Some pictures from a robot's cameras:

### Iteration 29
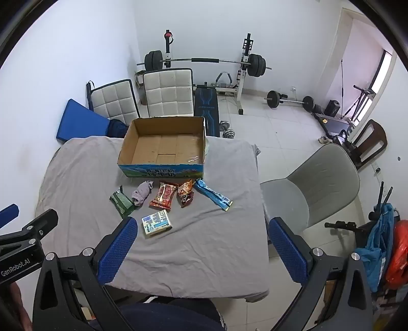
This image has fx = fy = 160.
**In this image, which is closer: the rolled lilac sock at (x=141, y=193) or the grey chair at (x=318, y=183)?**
rolled lilac sock

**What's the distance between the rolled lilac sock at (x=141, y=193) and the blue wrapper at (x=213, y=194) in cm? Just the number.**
23.1

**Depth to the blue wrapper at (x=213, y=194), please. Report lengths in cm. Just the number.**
50.1

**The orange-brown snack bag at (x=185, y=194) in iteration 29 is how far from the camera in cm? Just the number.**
47.2

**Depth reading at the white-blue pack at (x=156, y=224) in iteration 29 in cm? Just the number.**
42.3


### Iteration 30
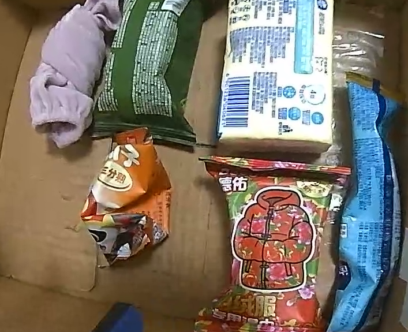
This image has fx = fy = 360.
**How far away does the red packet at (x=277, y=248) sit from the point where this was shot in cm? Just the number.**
16.7

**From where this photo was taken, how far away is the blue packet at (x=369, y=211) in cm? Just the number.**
16.5

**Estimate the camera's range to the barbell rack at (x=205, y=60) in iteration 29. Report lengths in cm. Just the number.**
130.5

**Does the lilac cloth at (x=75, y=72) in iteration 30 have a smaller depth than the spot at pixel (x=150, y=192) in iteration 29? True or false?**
True.

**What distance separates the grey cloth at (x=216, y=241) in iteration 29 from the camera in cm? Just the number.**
42.9

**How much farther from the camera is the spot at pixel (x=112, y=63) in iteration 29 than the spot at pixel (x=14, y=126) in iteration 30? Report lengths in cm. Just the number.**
69.3

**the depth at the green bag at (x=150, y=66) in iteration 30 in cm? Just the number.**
18.7

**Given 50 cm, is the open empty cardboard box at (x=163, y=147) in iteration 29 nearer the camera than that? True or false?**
False.

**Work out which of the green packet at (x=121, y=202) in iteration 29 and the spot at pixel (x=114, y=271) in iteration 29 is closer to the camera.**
spot at pixel (x=114, y=271) in iteration 29

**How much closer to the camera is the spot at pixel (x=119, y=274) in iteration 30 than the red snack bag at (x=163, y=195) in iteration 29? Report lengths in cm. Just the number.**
27.5

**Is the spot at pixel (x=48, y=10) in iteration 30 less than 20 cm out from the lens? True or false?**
False.

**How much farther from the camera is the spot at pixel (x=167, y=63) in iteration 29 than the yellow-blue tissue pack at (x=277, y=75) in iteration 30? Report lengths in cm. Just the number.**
118.9

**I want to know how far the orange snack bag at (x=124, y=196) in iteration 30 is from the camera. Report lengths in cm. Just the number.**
18.1

